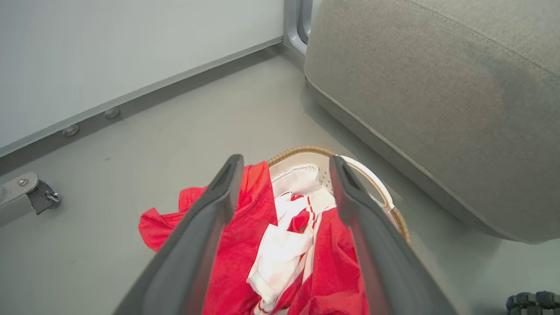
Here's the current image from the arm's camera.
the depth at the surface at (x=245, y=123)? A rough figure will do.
Around 60 centimeters.
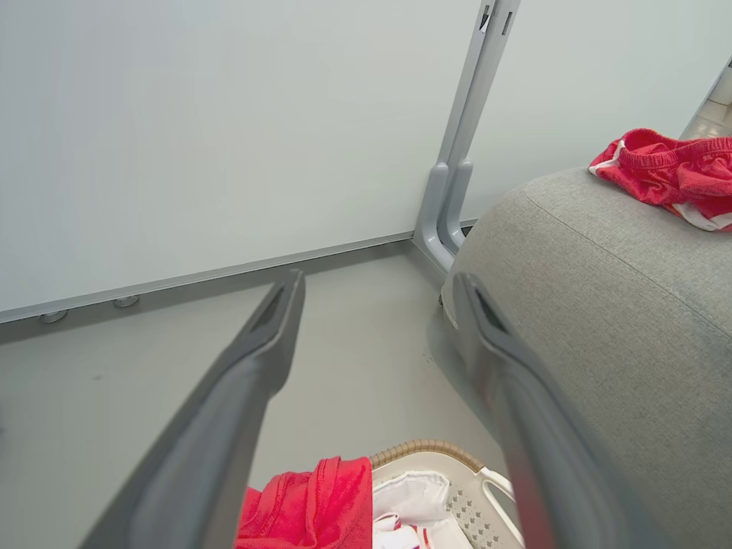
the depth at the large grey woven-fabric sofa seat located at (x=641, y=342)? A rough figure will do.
Around 35 centimeters.
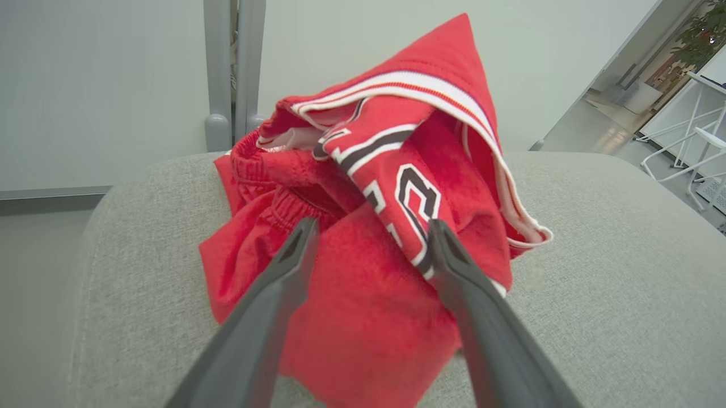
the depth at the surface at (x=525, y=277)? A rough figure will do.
Around 24 centimeters.
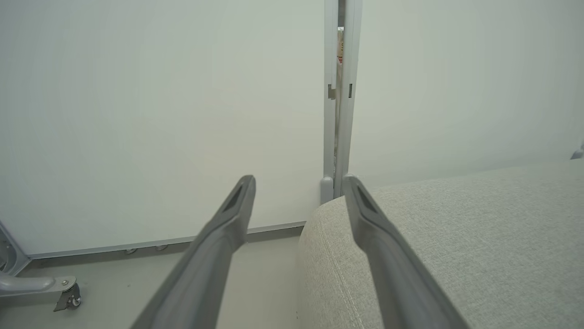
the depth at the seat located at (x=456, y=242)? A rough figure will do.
Around 27 centimeters.
